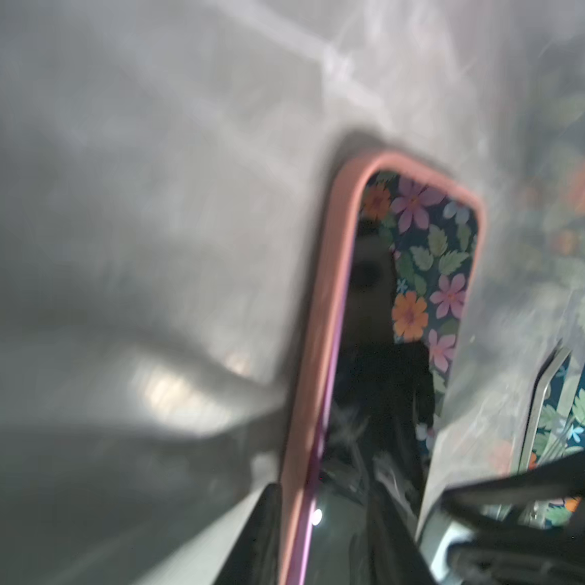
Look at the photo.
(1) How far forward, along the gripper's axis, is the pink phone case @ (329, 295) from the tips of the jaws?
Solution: 0.8 inches
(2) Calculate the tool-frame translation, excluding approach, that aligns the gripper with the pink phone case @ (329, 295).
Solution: right by 0.1 inches, up by 2.0 inches
